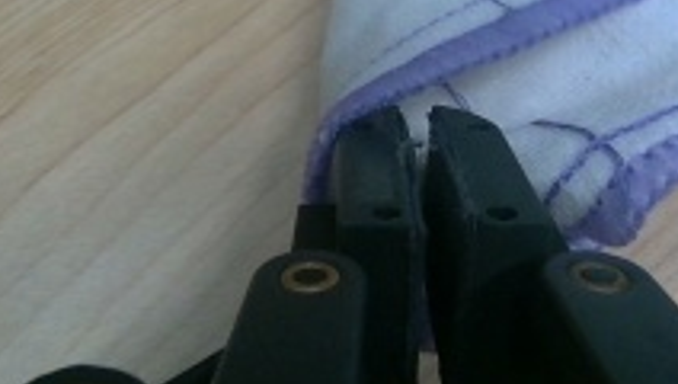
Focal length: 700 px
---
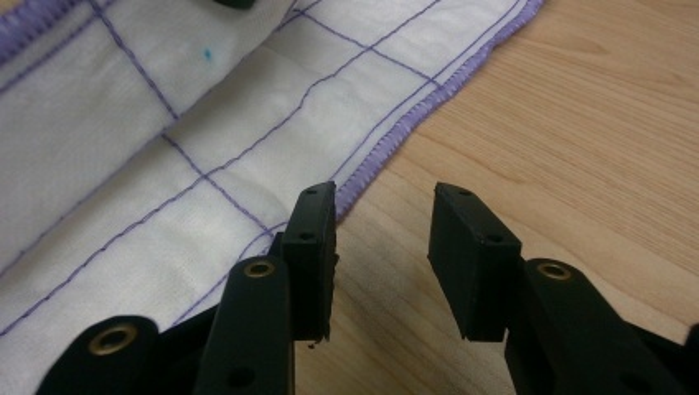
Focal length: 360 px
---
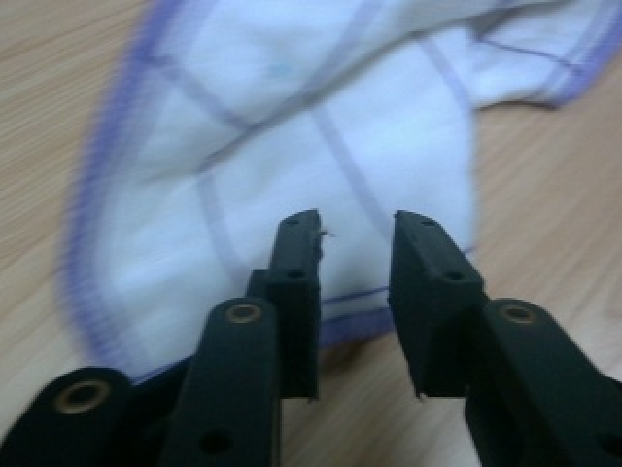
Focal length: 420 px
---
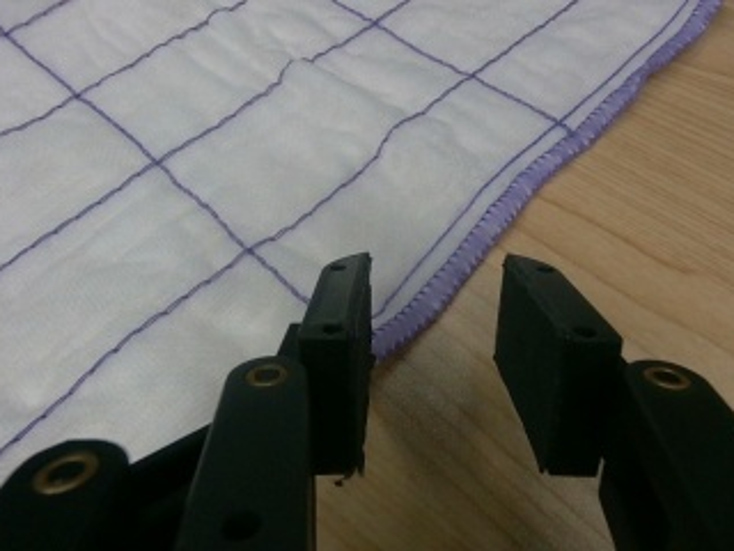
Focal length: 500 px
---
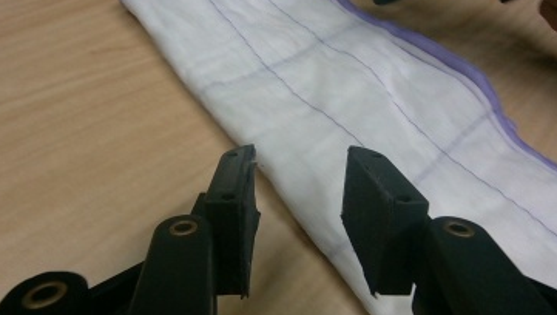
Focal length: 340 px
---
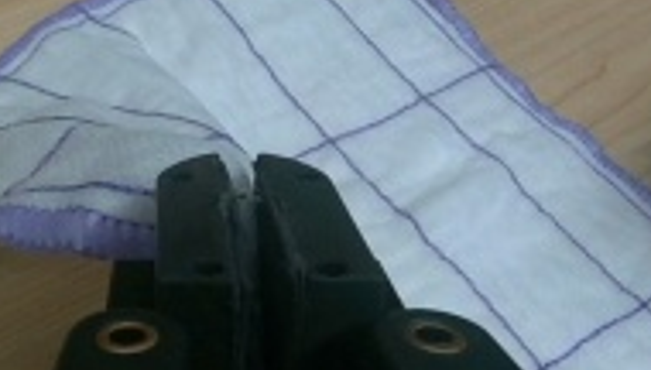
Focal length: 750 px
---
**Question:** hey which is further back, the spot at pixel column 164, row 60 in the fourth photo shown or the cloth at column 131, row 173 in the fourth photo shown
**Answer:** spot at pixel column 164, row 60 in the fourth photo shown

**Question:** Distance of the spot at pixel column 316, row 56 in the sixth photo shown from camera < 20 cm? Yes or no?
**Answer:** No

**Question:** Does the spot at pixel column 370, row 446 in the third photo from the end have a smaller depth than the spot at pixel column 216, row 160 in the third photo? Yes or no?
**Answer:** Yes

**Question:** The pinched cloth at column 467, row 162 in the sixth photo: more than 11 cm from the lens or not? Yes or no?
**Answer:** Yes

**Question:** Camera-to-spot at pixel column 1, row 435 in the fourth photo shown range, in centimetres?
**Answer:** 11.4

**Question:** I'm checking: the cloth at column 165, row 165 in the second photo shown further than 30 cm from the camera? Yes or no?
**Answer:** No

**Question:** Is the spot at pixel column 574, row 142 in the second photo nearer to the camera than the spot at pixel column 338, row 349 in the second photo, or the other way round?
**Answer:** spot at pixel column 338, row 349 in the second photo

